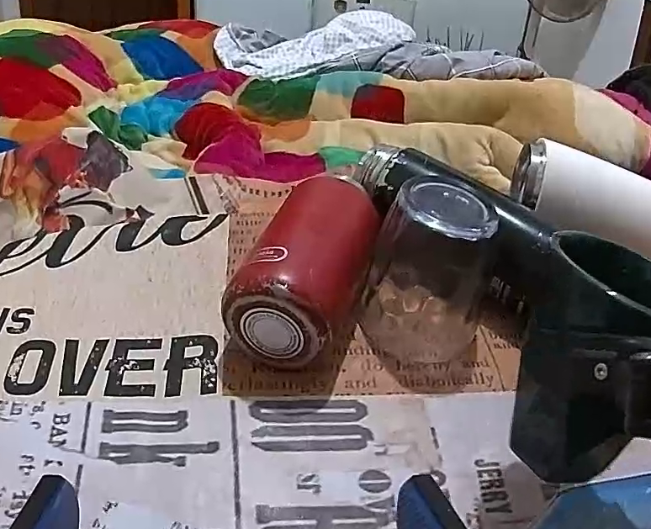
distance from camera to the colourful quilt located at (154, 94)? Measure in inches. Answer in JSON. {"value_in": 32.5}
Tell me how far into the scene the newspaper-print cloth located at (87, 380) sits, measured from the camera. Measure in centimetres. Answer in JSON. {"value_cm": 24.8}
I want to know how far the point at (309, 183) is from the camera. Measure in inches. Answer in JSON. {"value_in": 12.0}
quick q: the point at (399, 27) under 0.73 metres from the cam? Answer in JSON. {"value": false}
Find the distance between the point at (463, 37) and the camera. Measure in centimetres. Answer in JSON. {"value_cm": 211.0}
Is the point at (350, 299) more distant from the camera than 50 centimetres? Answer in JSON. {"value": false}
